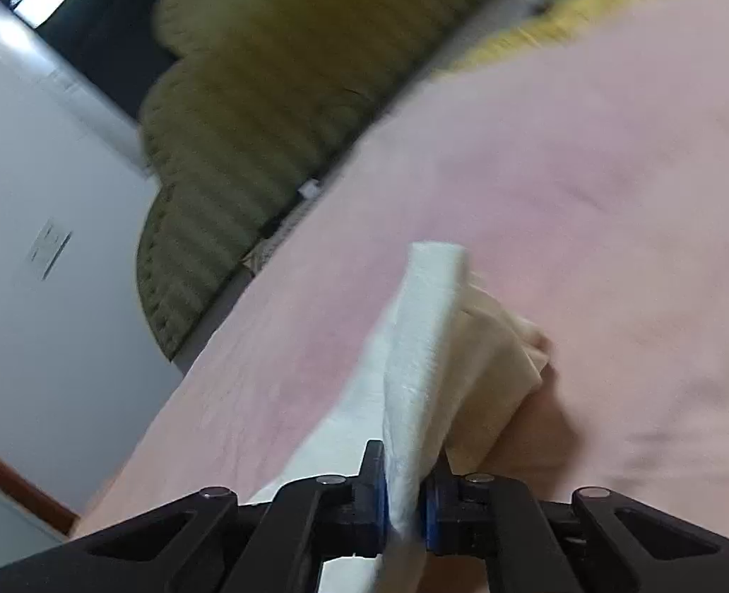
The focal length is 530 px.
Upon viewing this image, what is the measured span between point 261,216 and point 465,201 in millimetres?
1198

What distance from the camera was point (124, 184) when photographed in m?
1.380

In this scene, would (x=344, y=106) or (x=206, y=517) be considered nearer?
(x=206, y=517)

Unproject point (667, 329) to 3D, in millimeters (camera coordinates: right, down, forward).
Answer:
(81, 8, 124)

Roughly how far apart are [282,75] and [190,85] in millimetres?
259

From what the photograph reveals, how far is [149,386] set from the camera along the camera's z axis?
4.877 feet

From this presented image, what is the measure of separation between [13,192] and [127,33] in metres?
0.584

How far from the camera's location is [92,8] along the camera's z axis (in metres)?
1.311

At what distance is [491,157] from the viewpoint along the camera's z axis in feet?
0.968

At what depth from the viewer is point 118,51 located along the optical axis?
1.356 metres

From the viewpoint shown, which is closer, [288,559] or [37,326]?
[288,559]

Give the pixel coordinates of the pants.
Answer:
[429,344]

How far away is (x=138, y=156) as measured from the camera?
1.382m

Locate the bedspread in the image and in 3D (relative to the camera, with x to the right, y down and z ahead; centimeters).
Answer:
(725, 210), at (10.5, -2.8, 12.7)

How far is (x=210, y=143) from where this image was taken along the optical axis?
4.468 ft

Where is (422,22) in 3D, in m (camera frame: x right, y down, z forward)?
(0.157, -0.822, 1.420)

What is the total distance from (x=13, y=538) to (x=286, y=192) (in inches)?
54.25

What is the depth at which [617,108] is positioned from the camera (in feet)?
0.698

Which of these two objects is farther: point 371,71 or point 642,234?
point 371,71
